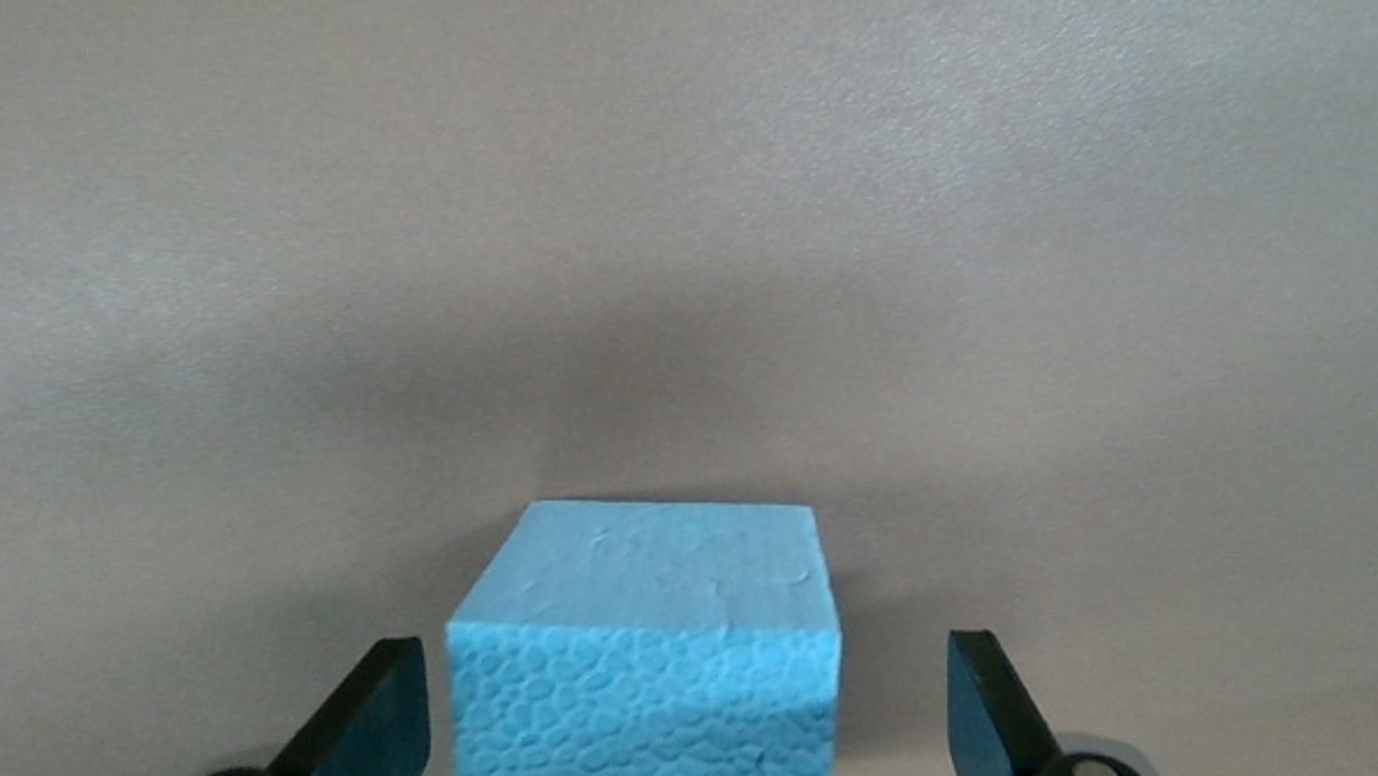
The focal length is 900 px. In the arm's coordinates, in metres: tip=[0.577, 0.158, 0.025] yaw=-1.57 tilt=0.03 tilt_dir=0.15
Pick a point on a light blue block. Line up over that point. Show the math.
Light blue block: pixel (644, 647)
Spot straight below the gripper: (687, 651)
Error right in the picture ≈ -0.004 m
Error up in the picture ≈ 0.016 m
Picture right, in the arm's axes = (cos(yaw), sin(yaw)) = (cos(-1.57), sin(-1.57)) = (0.001, -1.000)
Picture up, in the arm's axes = (-sin(yaw), cos(yaw)) = (1.000, 0.001)
Move = error right · picture right + error up · picture up = -0.004 · (0.001, -1.000) + 0.016 · (1.000, 0.001) = (0.016, 0.004) m
Goal = tip + move = (0.577, 0.158) + (0.016, 0.004) = (0.593, 0.162) m
Distance to move = √(0.016² + 0.004²) = 0.016 m
Already lined up (within 0.02 m)? 0.016 < 0.02, so yes
